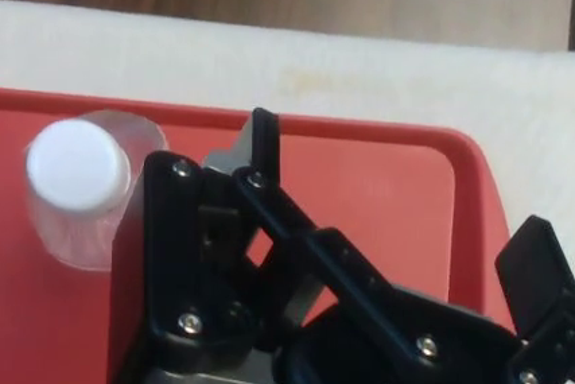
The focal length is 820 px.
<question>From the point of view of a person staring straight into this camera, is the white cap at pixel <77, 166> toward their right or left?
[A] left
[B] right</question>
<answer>[B] right</answer>
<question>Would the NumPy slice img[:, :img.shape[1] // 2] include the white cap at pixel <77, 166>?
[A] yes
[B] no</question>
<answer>[A] yes</answer>
